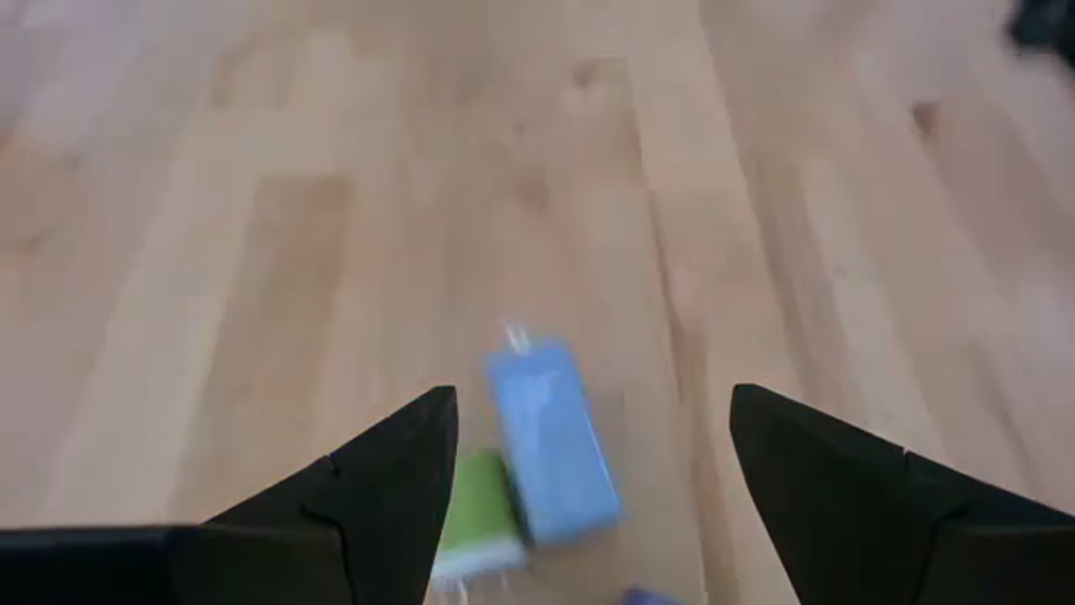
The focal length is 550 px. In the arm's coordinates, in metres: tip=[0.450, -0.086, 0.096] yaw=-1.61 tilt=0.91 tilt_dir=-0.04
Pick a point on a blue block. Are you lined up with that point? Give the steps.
Blue block: at (568, 496)
Spot straight below the gripper: (577, 473)
Error right in the picture ≈ -0.003 m
Error up in the picture ≈ -0.006 m
Picture right, in the arm's axes = (cos(yaw), sin(yaw)) = (cos(-1.61), sin(-1.61)) = (-0.039, -0.999)
Picture up, in the arm's axes = (-sin(yaw), cos(yaw)) = (0.999, -0.039)
Move = error right * picture right + error up * picture up = -0.003 * (-0.039, -0.999) + (-0.006) * (0.999, -0.039) = (-0.006, 0.003) m
New position = tip + move = (0.450, -0.086) + (-0.006, 0.003) = (0.444, -0.083) m
Length of the move = sqrt((-0.006)^2 + 0.003^2) = 0.007 m
Lined up (within 0.02 m)? 0.007 < 0.02, so yes
